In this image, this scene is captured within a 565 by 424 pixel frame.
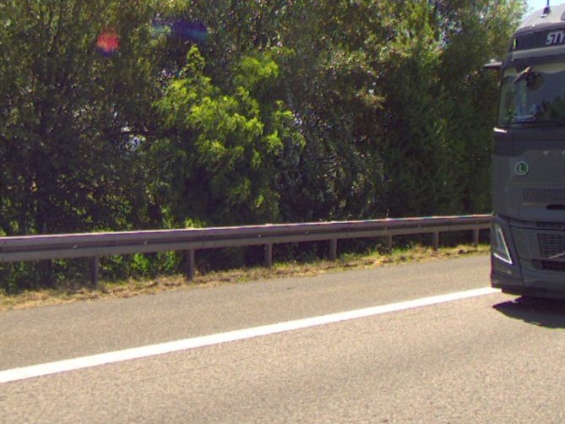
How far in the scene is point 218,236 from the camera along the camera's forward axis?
13331 mm

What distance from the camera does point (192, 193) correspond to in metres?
16.1

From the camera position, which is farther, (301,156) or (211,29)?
(301,156)

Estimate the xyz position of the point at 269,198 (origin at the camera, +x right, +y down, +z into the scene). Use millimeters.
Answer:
(-293, -262, 18098)

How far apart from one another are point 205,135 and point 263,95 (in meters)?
3.37

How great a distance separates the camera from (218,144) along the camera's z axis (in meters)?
15.6

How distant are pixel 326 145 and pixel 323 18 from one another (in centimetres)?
356

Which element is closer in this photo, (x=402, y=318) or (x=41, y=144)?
(x=402, y=318)

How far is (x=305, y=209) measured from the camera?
20.8 metres

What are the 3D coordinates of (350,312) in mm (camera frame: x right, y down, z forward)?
(726, 1106, 10055)

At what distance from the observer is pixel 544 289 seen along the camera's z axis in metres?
11.0

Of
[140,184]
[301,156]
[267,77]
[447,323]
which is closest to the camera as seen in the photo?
[447,323]

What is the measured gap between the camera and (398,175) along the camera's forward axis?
23624 mm

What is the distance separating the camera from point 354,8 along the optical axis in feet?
80.8

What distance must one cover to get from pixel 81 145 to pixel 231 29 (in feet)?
23.0

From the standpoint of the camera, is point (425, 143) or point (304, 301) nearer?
point (304, 301)

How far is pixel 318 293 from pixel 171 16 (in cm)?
895

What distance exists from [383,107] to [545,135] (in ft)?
52.7

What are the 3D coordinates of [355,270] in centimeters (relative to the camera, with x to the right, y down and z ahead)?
(117, 95, 1487)

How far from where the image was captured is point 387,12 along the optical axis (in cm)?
2506

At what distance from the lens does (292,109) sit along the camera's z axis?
19.8m

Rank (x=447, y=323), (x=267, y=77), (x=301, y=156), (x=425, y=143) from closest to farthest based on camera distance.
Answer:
(x=447, y=323) → (x=267, y=77) → (x=301, y=156) → (x=425, y=143)

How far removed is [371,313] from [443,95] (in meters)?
16.7
